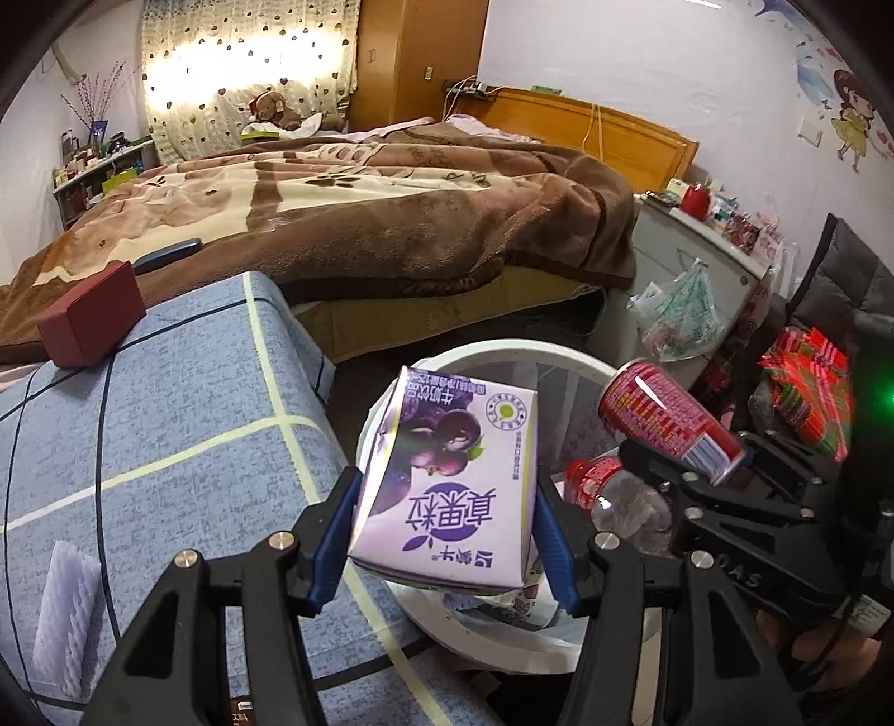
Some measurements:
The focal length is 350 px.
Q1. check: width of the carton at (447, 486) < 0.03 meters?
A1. No.

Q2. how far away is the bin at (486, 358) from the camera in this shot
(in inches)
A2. Looks like 10.5 inches.

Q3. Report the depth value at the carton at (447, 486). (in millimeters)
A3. Roughly 96 millimeters.

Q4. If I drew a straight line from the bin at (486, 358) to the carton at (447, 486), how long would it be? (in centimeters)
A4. The distance is about 18.2 centimeters.

